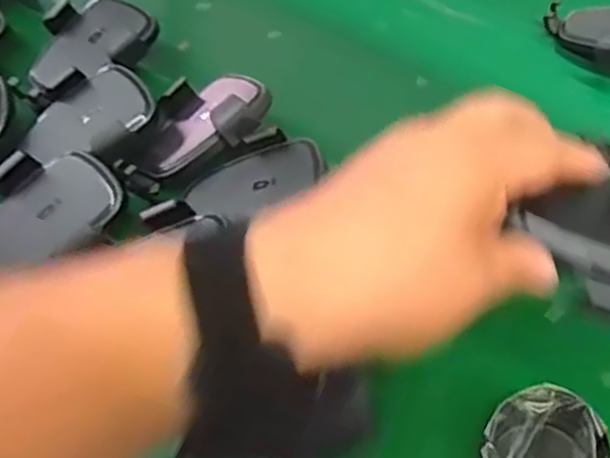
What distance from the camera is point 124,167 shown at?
52.6cm

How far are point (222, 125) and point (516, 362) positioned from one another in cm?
26.8

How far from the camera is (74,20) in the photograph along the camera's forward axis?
634 mm

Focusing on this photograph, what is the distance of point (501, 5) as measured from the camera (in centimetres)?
64.6

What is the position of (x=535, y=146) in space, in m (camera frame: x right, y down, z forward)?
(0.094, -0.033, 0.267)

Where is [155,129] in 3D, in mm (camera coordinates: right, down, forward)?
(-104, -76, 550)

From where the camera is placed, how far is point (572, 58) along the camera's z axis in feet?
1.948

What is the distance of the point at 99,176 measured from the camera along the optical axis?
1.683 ft

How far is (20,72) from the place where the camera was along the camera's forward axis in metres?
0.627

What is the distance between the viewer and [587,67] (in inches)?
22.99

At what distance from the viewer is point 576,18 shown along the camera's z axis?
23.64 inches

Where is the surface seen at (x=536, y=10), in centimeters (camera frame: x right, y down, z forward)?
(22.8, -21.8, 63.8)

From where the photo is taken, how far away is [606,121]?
54.3 centimetres

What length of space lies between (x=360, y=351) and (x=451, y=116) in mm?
103
